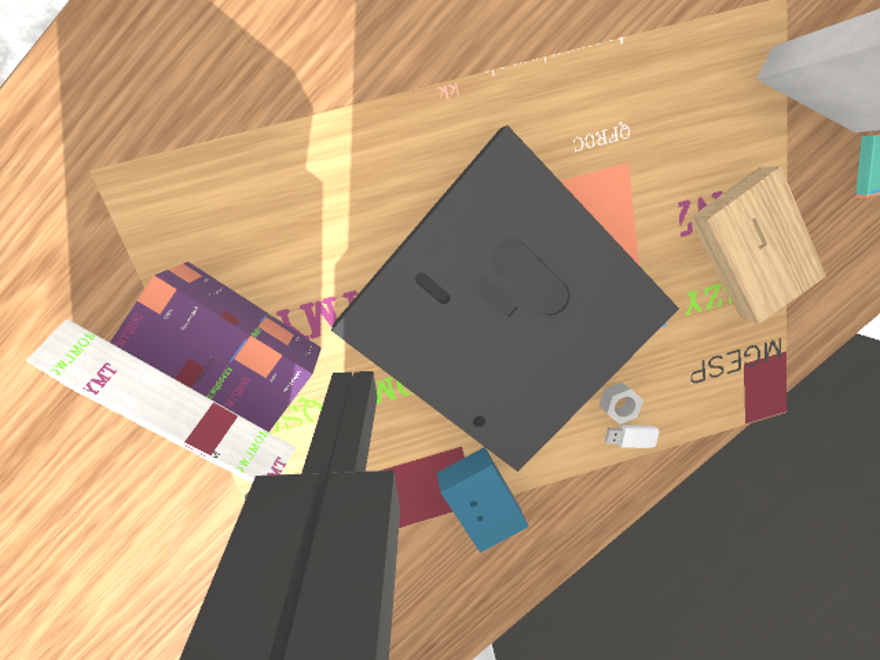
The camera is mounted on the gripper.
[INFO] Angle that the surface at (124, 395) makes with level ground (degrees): 37
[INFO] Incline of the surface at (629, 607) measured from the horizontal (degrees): 90
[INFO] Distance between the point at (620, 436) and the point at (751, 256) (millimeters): 160
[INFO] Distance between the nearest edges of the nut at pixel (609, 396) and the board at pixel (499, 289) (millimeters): 15
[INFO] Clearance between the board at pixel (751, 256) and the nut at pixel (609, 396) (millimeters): 99
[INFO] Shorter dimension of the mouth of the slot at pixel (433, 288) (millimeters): 8
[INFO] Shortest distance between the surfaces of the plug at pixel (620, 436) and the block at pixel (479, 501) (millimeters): 85
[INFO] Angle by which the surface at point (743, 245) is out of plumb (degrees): 90
